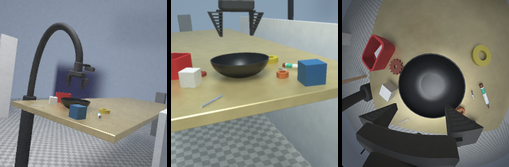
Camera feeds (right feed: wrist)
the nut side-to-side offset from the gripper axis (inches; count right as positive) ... +5
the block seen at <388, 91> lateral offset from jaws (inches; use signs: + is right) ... -5
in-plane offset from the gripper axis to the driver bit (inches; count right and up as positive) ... (-5, -6)
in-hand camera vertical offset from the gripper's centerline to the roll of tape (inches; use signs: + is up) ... +4
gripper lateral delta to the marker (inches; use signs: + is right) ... +8
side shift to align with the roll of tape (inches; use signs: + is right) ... +7
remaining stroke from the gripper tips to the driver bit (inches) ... 5
